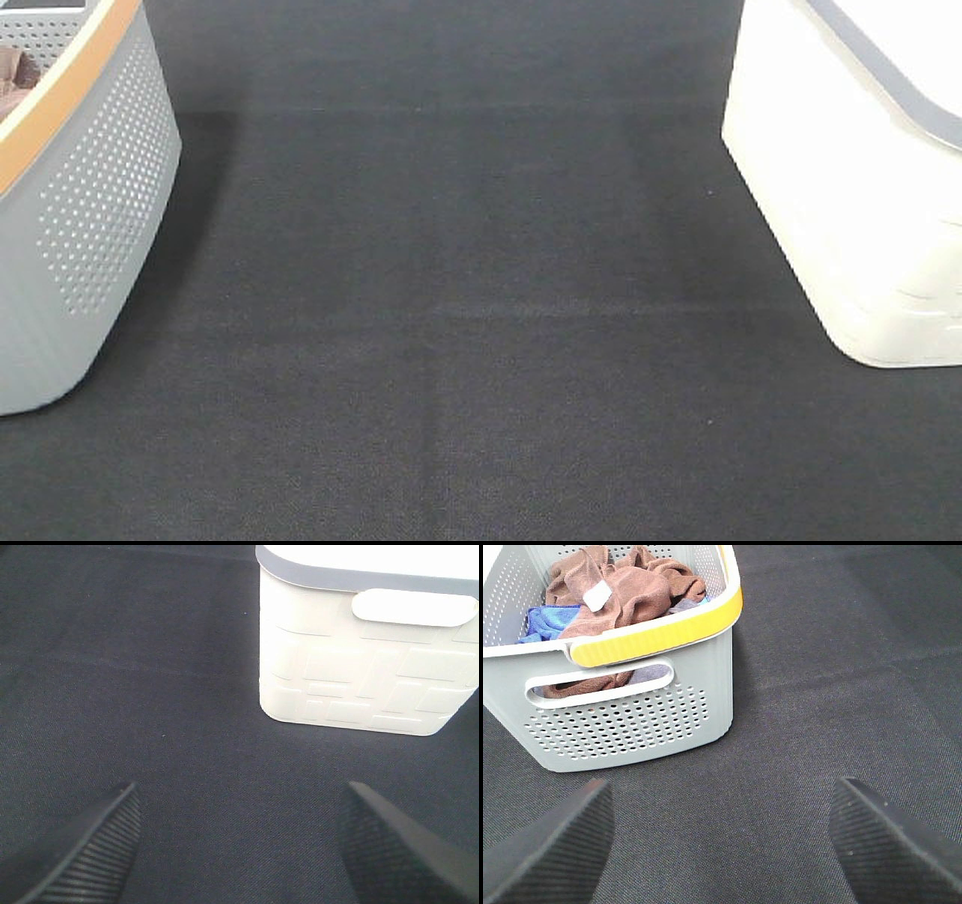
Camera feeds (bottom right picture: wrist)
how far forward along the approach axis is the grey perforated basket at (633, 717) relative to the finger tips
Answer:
About 23.2 cm.
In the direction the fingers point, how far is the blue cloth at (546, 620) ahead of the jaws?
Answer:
About 38.4 cm.
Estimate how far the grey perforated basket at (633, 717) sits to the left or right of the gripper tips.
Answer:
Left: 8.2 cm.
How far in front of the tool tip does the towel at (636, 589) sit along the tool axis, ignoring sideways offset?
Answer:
About 41.7 cm.
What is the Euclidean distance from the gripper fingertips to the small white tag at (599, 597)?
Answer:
About 38.7 cm.
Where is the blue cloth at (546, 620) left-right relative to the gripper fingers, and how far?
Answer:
Left: 21.6 cm.
